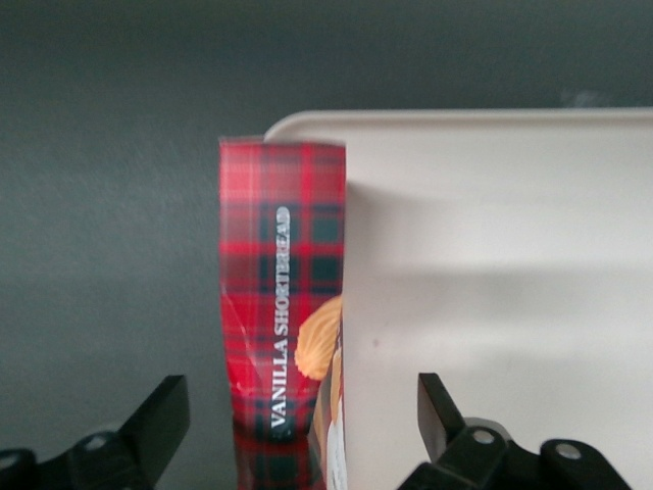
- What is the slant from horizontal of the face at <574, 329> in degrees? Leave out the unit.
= 0
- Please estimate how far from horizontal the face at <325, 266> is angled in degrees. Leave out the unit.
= 7
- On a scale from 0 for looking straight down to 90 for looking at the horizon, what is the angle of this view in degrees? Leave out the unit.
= 1
